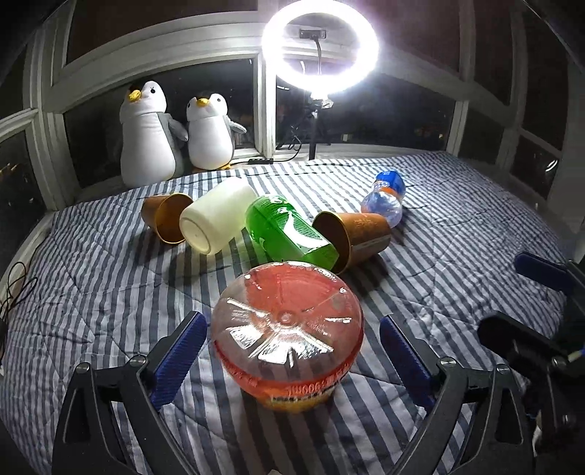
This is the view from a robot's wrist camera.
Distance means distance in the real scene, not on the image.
straight-line distance the spot at (350, 253) to the spot at (188, 214): 19 centimeters
straight-line distance the spot at (255, 372) to the spot at (266, 282): 5 centimeters
straight-line distance the spot at (304, 365) to the spot at (329, 339): 2 centimeters
